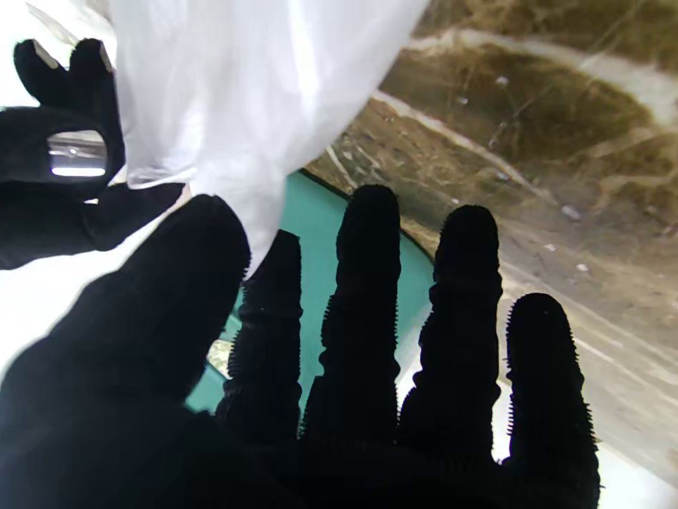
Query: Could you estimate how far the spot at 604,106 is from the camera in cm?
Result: 8.2
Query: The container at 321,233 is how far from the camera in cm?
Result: 22.8
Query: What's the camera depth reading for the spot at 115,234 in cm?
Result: 15.6
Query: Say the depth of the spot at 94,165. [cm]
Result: 13.0
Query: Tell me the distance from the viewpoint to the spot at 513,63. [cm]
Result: 8.7
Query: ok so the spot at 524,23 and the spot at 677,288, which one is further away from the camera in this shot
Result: spot at 677,288
